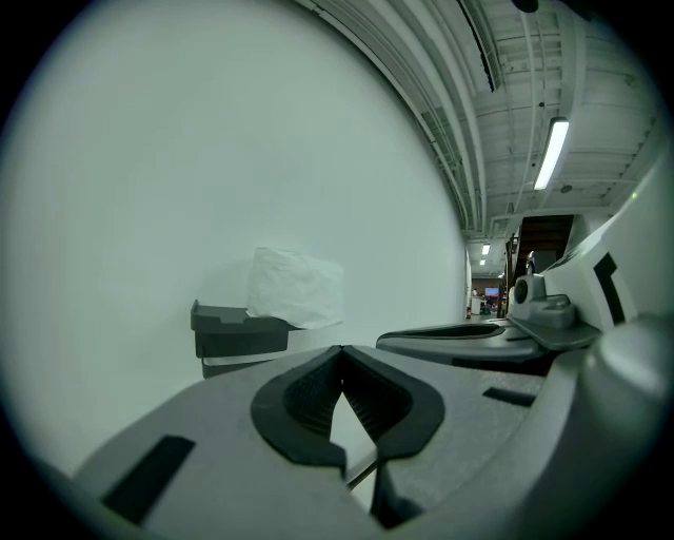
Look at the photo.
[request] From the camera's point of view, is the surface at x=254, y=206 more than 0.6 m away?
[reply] Nope.
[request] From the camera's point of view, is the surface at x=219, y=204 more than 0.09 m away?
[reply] Yep.
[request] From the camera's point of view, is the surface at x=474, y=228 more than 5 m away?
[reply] Nope.
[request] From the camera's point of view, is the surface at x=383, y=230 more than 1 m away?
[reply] Nope.
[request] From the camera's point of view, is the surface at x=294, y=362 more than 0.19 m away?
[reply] Nope.
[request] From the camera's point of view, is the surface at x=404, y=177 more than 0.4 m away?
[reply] Yep.
